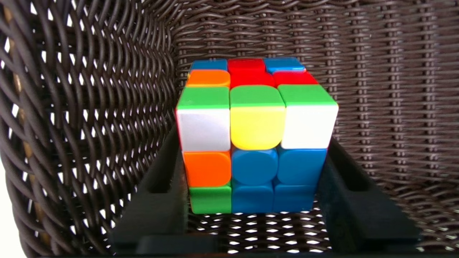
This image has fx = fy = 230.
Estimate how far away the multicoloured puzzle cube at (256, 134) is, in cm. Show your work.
True span ~ 6.1 cm
Edge pixels: (179, 137), (331, 133)
Span in pixels = sqrt((331 - 179)**2 + (137 - 133)**2) = 152 px
Distance from the camera = focal length * true span / span in pixels = 230 * 6.1 / 152 = 9.2 cm
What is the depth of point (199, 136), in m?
0.09
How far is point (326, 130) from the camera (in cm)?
9.1
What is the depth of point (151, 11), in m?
0.14
